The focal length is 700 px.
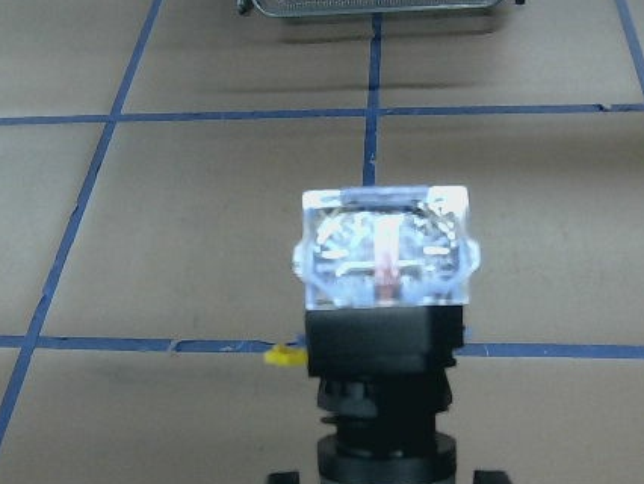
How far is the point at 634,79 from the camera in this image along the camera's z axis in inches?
24.37

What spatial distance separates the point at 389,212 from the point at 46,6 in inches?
29.63

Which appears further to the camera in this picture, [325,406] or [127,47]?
[127,47]

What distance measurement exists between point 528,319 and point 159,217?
0.972 feet

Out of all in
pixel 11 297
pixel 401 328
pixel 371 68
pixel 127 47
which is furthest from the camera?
pixel 127 47

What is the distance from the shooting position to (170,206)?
57.4 cm

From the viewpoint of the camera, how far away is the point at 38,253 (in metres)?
0.56

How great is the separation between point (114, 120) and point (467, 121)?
31.8 cm

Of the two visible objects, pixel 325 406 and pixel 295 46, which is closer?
pixel 325 406

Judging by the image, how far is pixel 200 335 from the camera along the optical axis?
1.622 feet

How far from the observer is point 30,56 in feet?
2.36

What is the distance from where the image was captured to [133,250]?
549 mm

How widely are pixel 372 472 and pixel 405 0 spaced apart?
64.0 cm

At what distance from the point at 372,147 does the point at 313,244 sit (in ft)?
1.54

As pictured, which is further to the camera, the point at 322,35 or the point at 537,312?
the point at 322,35

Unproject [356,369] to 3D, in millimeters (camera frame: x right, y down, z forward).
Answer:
(7, 24, 133)

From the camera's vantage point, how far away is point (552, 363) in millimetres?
456

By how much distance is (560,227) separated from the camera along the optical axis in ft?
1.72

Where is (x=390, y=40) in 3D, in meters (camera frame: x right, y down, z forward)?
(0.067, -0.195, 0.683)

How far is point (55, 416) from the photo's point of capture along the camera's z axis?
46.5 cm

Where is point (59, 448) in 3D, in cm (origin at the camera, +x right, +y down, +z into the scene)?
(-16.9, 13.3, 45.1)

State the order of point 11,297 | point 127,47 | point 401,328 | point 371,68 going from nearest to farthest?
1. point 401,328
2. point 11,297
3. point 371,68
4. point 127,47

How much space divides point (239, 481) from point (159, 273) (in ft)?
0.59
